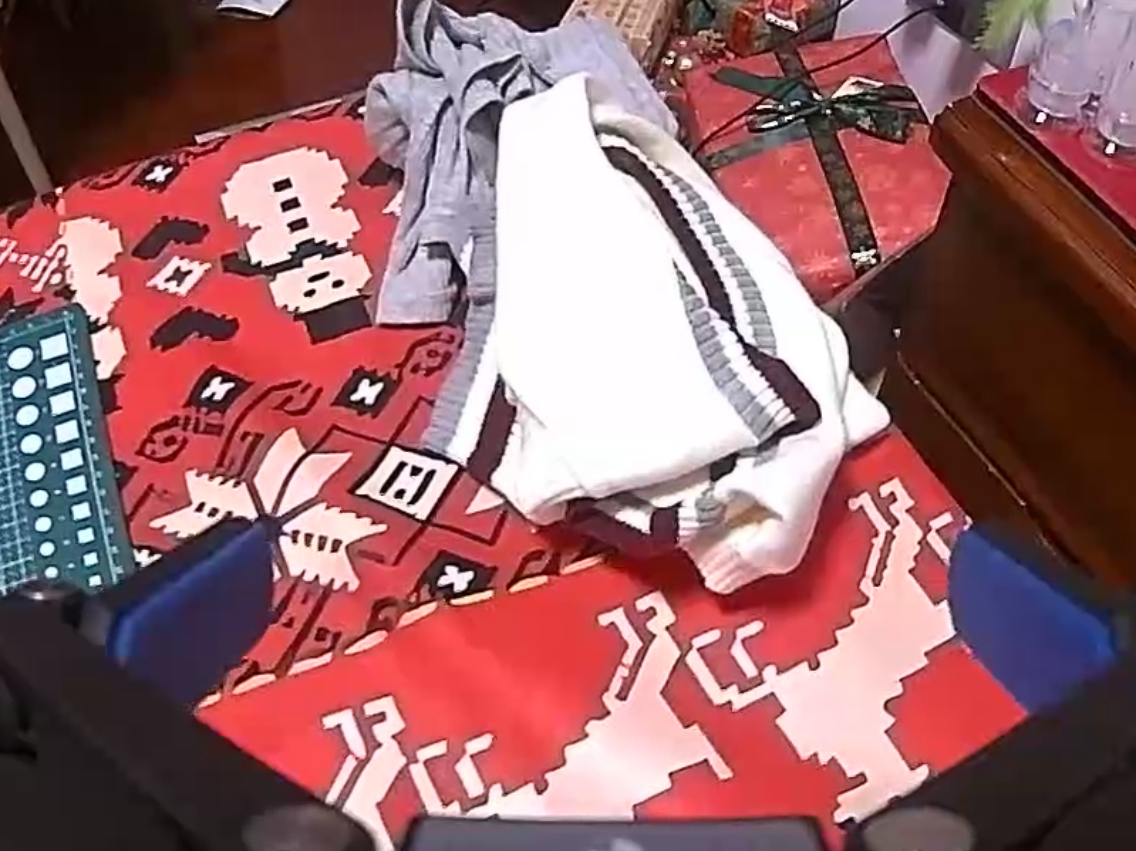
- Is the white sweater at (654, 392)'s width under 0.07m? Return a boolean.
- False
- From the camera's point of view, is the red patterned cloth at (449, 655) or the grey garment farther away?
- The grey garment
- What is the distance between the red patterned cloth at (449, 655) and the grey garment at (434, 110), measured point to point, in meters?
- 0.237m
